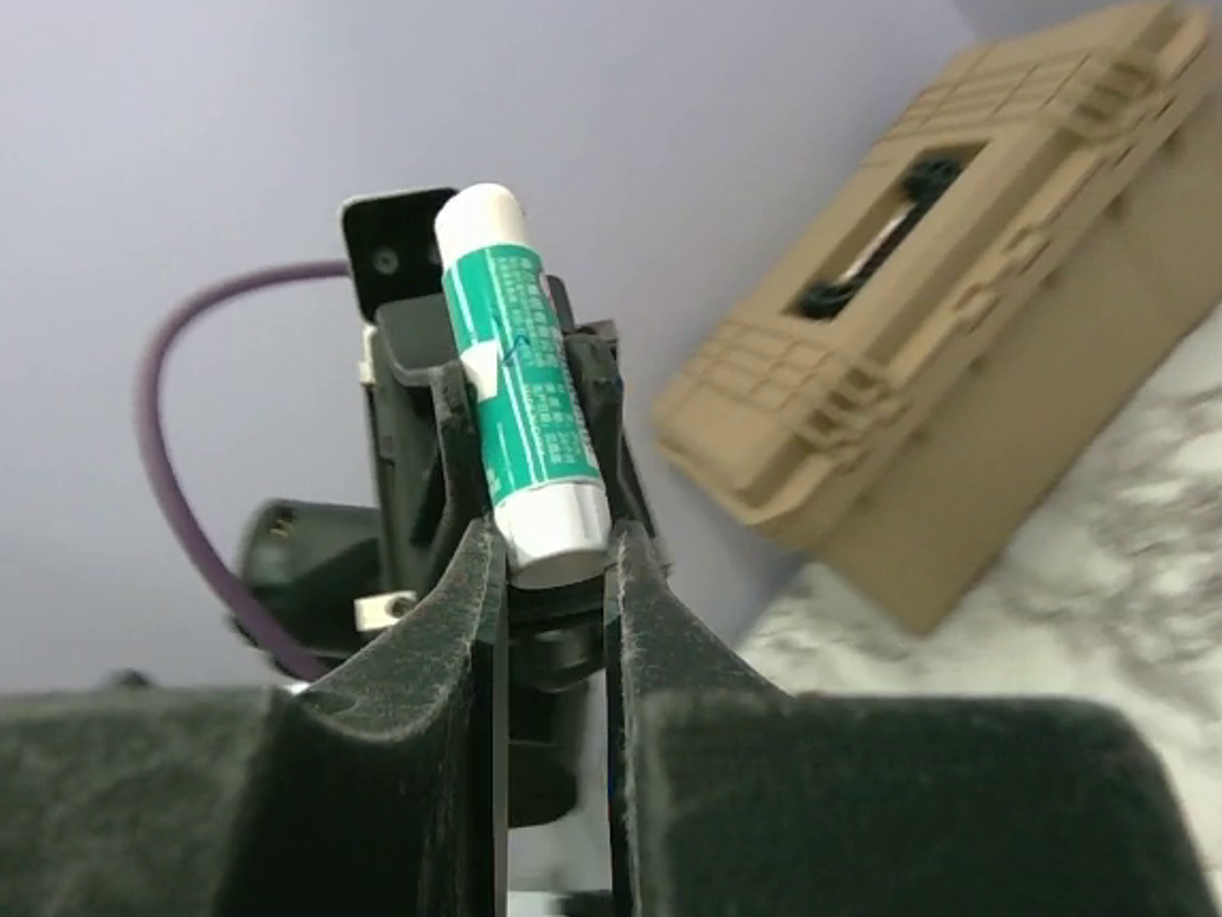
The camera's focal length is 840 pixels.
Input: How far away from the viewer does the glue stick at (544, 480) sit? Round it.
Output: approximately 0.13 metres
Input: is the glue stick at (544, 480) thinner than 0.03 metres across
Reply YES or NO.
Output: YES
